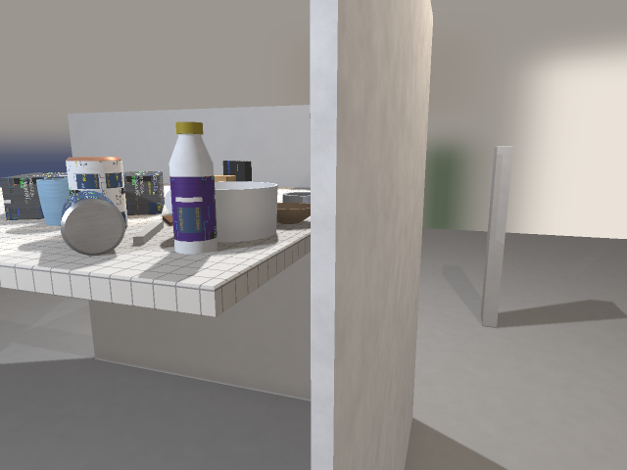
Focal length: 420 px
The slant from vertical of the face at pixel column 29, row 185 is 0°.
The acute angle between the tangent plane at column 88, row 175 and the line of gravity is 0°.
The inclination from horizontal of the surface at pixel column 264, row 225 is 87°.
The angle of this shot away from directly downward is 79°.
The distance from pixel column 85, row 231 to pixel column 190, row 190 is 125 mm.
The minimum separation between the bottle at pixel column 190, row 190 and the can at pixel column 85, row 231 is 54 mm.
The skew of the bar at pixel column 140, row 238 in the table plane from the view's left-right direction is 82°.
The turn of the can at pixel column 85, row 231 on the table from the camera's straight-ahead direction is 30°.
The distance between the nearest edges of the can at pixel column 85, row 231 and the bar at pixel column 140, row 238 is 16 mm.
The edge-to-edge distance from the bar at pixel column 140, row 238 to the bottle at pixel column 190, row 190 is 53 mm.
